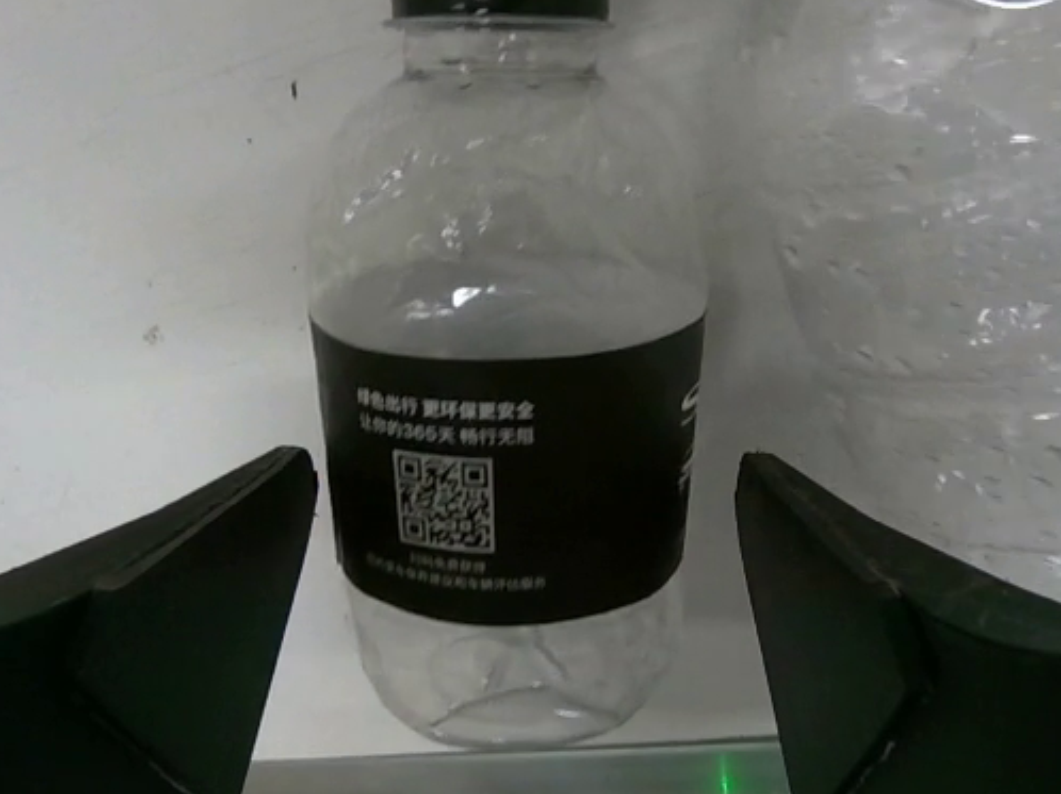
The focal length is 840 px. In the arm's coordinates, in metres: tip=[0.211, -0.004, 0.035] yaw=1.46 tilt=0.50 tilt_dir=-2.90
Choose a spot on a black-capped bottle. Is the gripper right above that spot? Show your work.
Black-capped bottle: pixel (503, 390)
Spot straight below the gripper: (520, 470)
Gap right in the image ≈ 0.006 m (measured in the arm's xy plane; from this camera angle, the point appears left of the landing spot)
Gap up in the image ≈ 0.030 m
Image right, in the arm's axes = (cos(yaw), sin(yaw)) = (cos(1.46), sin(1.46)) = (0.111, 0.994)
Image up, in the arm's axes = (-sin(yaw), cos(yaw)) = (-0.994, 0.111)
Move = gap right · image right + gap up · image up = 0.006 · (0.111, 0.994) + 0.030 · (-0.994, 0.111) = (-0.029, 0.009) m
New position = tip + move = (0.211, -0.004) + (-0.029, 0.009) = (0.182, 0.005) m
Length of the move = √((-0.029)² + 0.009²) = 0.030 m
Lined up (within 0.02 m)? 0.030 ≥ 0.02, so no
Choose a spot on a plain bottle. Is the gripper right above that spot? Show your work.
Plain bottle: pixel (993, 241)
Spot straight below the gripper: (520, 470)
Gap right in the image ≈ 0.078 m
Gap up in the image ≈ 0.040 m
Image right, in the arm's axes = (cos(yaw), sin(yaw)) = (cos(1.46), sin(1.46)) = (0.111, 0.994)
Image up, in the arm's axes = (-sin(yaw), cos(yaw)) = (-0.994, 0.111)
Move = gap right · image right + gap up · image up = 0.078 · (0.111, 0.994) + 0.040 · (-0.994, 0.111) = (-0.031, 0.082) m
New position = tip + move = (0.211, -0.004) + (-0.031, 0.082) = (0.180, 0.078) m
Length of the move = √((-0.031)² + 0.082²) = 0.088 m
Lined up (within 0.02 m)? 0.088 ≥ 0.02, so no
